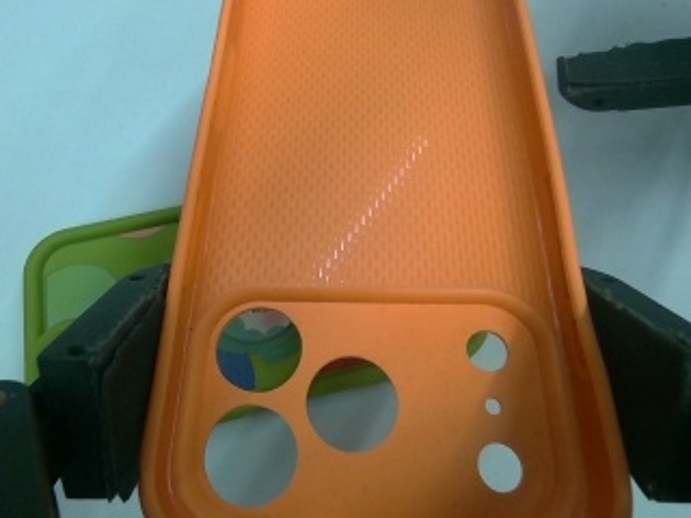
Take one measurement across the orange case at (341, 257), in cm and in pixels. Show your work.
Physical span ≈ 6.7 cm
Edges: (175, 257), (575, 257)
Apparent span = 575 − 175 = 400 px
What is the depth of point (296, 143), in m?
0.097
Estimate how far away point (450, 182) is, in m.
0.091
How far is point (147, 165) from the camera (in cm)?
18.7
